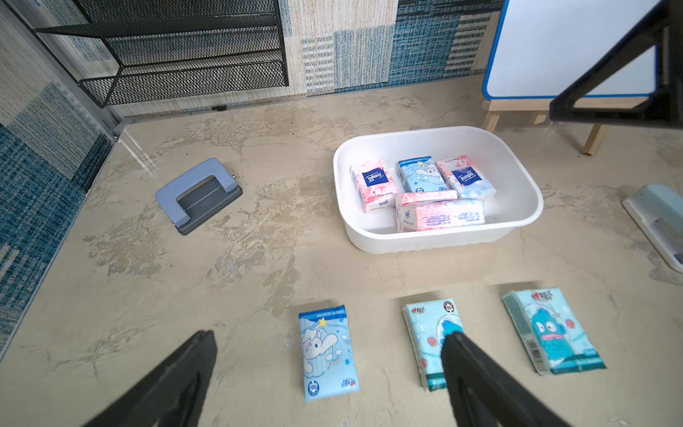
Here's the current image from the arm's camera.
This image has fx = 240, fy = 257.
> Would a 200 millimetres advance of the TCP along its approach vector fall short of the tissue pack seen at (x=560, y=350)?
no
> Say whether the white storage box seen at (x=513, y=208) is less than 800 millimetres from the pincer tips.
yes
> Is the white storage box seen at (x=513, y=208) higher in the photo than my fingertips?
yes
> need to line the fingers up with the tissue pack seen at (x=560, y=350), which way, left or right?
right
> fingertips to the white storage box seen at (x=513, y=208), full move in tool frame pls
right: 243 millimetres, then down: 57 millimetres, then forward: 219 millimetres
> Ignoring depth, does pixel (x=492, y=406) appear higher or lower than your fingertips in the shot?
lower
